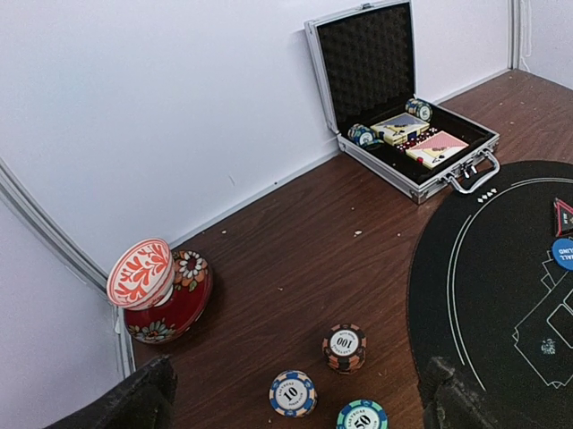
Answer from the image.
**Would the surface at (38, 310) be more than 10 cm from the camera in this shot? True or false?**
true

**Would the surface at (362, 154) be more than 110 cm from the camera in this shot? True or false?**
false

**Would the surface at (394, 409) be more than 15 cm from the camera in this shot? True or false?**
true

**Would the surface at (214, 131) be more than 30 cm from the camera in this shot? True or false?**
true

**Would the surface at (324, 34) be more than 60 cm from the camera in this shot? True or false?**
false

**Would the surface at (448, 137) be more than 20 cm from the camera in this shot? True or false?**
true

